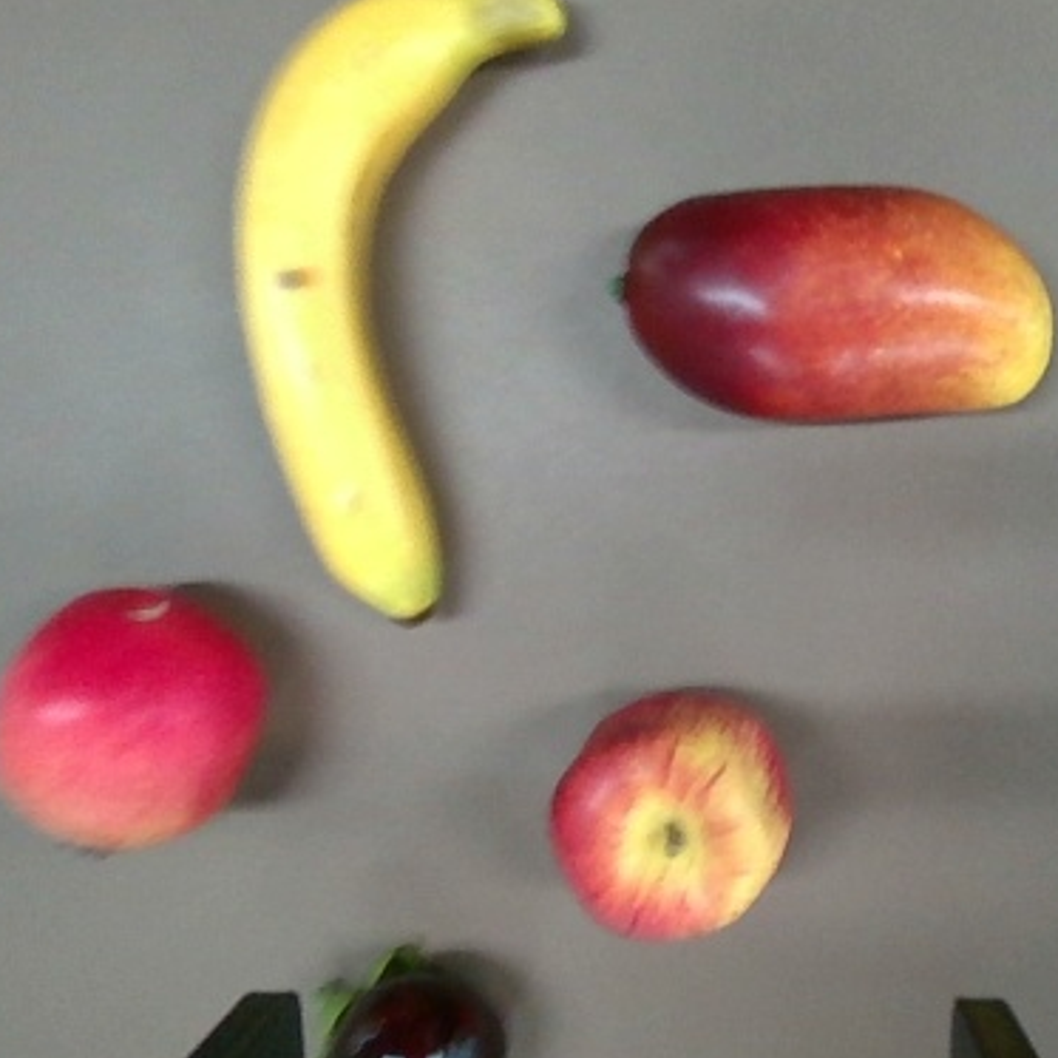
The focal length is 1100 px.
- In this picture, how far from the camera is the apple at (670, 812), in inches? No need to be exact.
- 12 inches
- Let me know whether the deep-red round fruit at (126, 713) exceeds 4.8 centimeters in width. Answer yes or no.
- Yes
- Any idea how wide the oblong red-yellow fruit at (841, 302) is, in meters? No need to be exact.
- 0.06 meters
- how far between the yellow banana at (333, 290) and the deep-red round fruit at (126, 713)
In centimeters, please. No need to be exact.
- 14 centimeters
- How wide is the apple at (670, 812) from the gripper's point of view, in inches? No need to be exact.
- 3 inches
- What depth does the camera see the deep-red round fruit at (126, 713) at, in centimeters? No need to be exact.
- 31 centimeters
